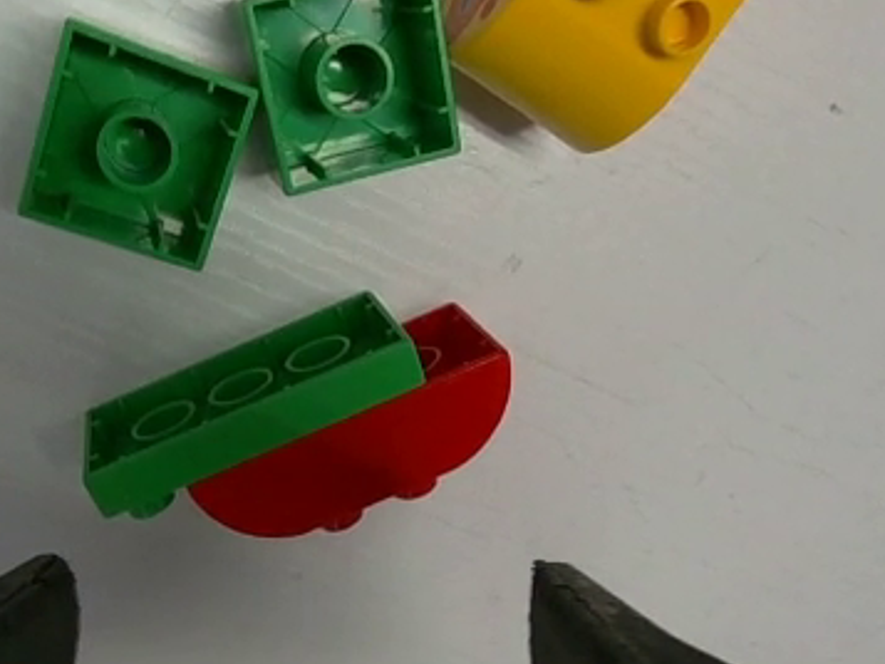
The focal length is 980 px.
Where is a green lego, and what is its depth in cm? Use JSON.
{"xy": [140, 130], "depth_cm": 16.0}
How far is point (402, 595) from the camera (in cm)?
23.4
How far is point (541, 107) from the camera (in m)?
0.16
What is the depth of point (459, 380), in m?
0.18
